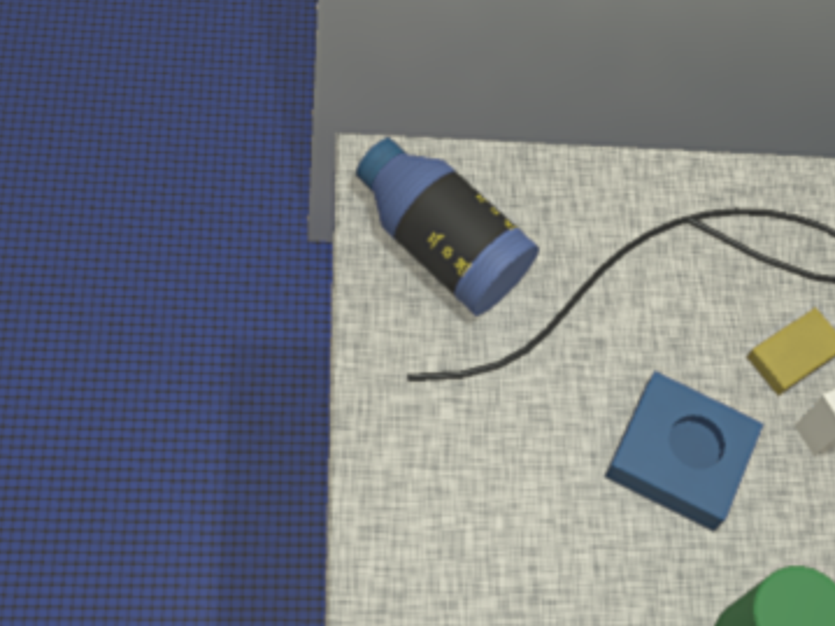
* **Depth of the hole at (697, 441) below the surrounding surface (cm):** 1
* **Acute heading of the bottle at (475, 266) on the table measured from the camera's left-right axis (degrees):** 45
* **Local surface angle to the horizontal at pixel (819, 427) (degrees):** 90
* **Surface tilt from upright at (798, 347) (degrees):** 90
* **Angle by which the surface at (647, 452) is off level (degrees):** 0
